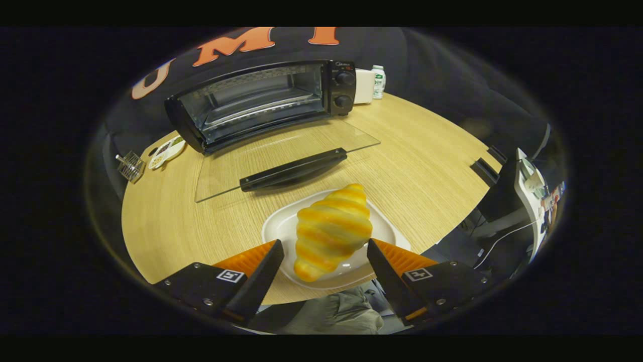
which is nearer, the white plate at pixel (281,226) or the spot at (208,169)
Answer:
The white plate at pixel (281,226).
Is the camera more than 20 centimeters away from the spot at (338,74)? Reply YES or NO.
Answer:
YES.
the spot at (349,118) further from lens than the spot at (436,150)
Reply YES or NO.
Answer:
YES.
